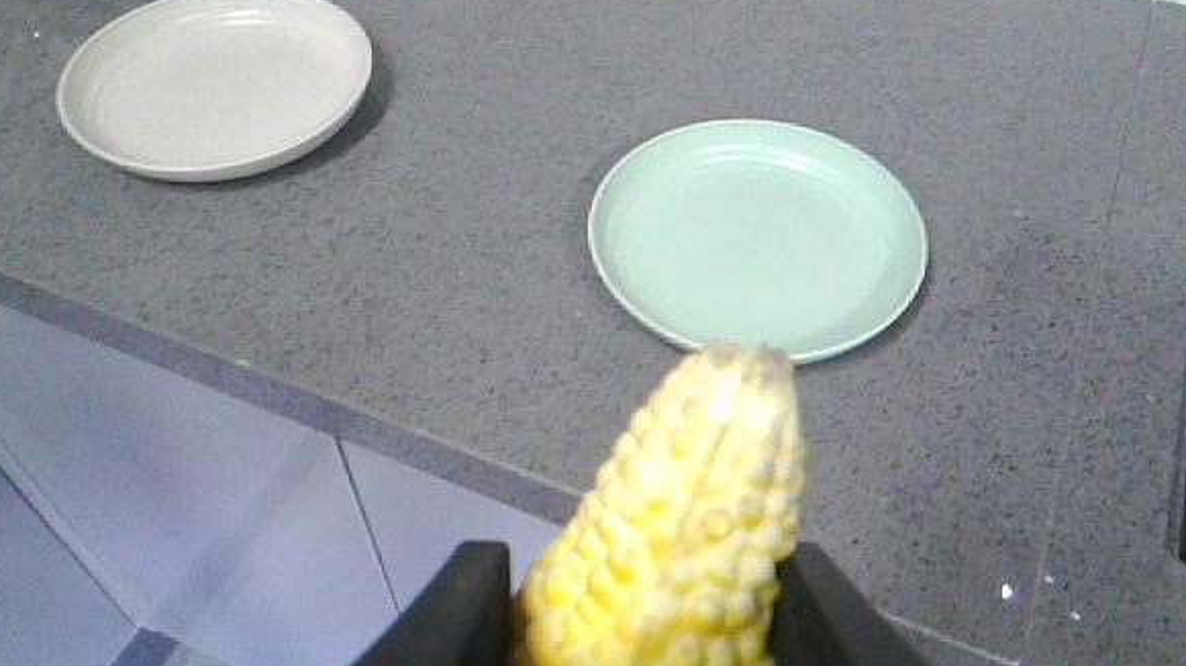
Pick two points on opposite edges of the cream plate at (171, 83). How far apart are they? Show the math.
Physical size ≈ 19.8 cm
Endpoints: (60, 83), (366, 83)
Size in pixels = 366 − 60 = 306 px
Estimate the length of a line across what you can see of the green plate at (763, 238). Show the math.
Physical size ≈ 20.0 cm
Endpoints: (589, 214), (926, 262)
Size in pixels = √((926 − 589)² + (262 − 214)²) = 340 px
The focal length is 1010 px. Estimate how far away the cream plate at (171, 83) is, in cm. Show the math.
Distance = focal length × physical size / size in pixels = 1010 × 19.8 / 306 = 65.4 cm
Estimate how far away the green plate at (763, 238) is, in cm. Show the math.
Distance = focal length × physical size / size in pixels = 1010 × 20.0 / 340 = 59.4 cm
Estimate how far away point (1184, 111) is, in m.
0.719
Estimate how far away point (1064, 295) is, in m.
0.606
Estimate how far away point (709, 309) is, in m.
0.582
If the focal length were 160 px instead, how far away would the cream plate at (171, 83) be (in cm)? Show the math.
Distance = focal length × physical size / size in pixels = 160 × 19.8 / 306 = 10.4 cm
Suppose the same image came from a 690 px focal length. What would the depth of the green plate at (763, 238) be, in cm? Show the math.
Distance = focal length × physical size / size in pixels = 690 × 20.0 / 340 = 40.6 cm
